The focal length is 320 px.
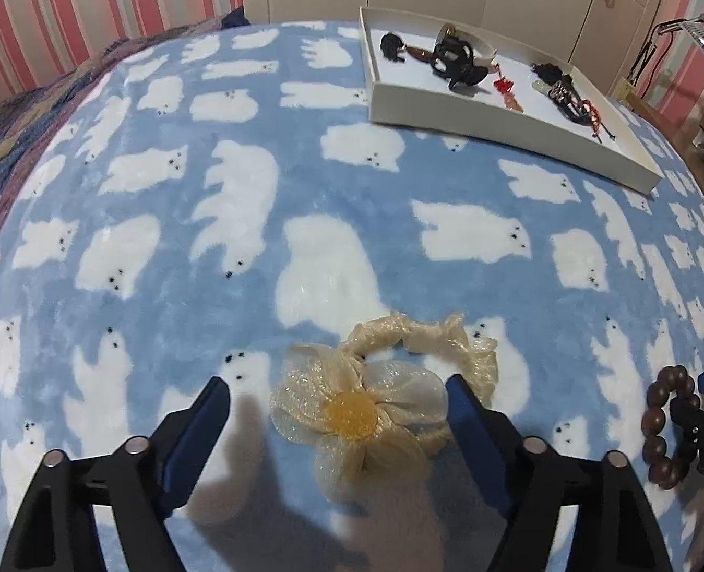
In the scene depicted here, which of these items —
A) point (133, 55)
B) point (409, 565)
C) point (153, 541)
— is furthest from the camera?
point (133, 55)

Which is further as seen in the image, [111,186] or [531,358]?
[111,186]

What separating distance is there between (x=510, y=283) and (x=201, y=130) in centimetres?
22.8

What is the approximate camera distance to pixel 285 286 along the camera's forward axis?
0.492 feet

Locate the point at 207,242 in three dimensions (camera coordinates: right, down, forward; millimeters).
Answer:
(-75, -24, 157)

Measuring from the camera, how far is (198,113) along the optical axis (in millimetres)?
207

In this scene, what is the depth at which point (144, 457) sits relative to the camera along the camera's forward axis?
59 mm

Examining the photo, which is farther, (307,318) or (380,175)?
(380,175)

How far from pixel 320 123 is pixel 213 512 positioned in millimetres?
239

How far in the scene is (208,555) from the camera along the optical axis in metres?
0.092

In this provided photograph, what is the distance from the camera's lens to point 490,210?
0.611 ft

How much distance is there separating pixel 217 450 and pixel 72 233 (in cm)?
17.3

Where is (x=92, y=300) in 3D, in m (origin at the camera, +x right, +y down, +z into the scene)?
(-0.143, 0.007, 0.135)

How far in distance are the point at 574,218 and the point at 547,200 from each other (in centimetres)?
2.7

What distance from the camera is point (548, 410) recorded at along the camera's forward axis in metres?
0.133

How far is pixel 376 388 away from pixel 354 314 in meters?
0.045

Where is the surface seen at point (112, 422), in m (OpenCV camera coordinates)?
(-0.113, 0.065, 0.112)

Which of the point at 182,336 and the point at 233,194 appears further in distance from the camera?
the point at 233,194

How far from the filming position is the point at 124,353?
0.127 metres

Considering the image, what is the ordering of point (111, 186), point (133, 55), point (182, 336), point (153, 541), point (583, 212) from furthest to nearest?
point (133, 55) → point (583, 212) → point (111, 186) → point (182, 336) → point (153, 541)

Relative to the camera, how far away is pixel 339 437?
4.21 inches

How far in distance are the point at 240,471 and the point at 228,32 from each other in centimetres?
45.7

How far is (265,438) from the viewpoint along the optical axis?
11.9 centimetres
